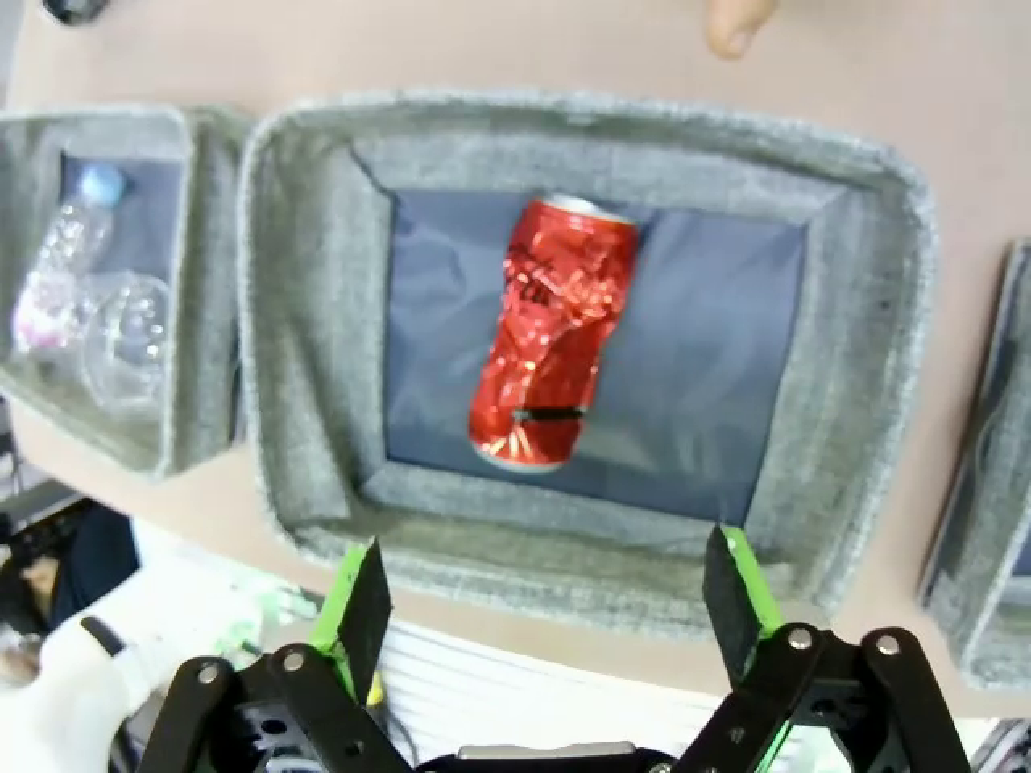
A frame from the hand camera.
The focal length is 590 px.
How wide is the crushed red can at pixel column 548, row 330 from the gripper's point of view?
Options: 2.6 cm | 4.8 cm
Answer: 4.8 cm
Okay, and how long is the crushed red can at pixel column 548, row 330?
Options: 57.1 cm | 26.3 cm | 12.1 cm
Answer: 12.1 cm
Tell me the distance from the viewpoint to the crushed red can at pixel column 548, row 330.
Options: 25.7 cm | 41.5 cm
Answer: 25.7 cm
